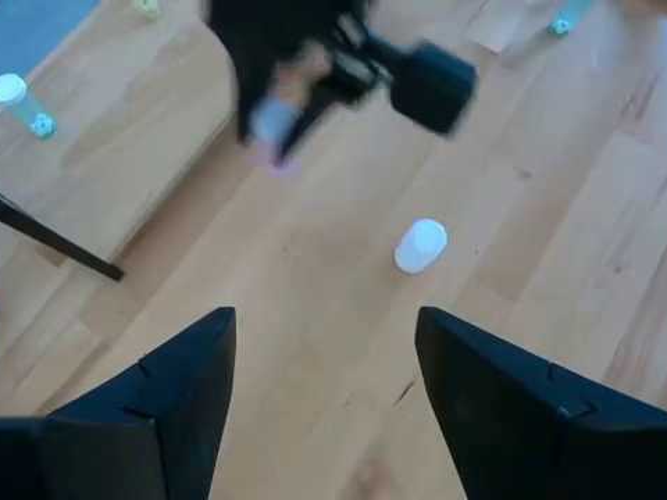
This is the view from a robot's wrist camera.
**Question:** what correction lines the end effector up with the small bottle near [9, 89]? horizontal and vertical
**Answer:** 9.5 inches to the left, 2.3 inches up

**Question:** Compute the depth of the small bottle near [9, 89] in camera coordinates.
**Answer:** about 14.6 inches

